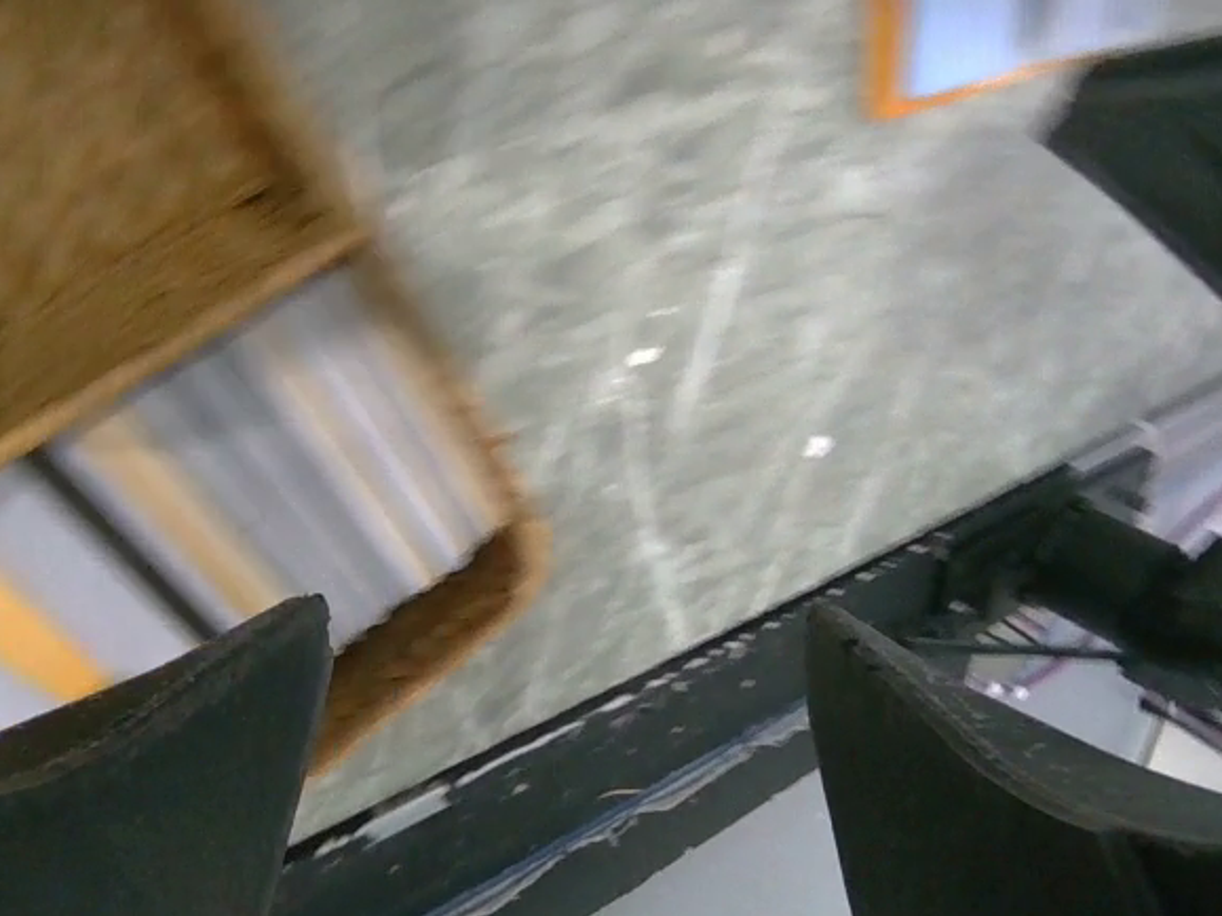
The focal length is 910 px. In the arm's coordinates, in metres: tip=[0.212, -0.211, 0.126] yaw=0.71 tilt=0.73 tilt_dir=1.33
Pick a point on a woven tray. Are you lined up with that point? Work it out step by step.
Woven tray: at (28, 184)
Where the gripper would land if it went straight down: (379, 460)
Offset right in the picture ~ -0.050 m
Offset up in the picture ~ 0.057 m
Picture right, in the arm's axes = (cos(yaw), sin(yaw)) = (cos(0.71), sin(0.71)) = (0.758, 0.652)
Picture up, in the arm's axes = (-sin(yaw), cos(yaw)) = (-0.652, 0.758)
Move = offset right * picture right + offset up * picture up = -0.050 * (0.758, 0.652) + 0.057 * (-0.652, 0.758) = (-0.075, 0.011) m
Goal = tip + move = (0.212, -0.211) + (-0.075, 0.011) = (0.137, -0.200) m
Distance to move = sqrt((-0.075)**2 + 0.011**2) = 0.076 m
Lined up (within 0.02 m)? 0.076 >= 0.02, so no
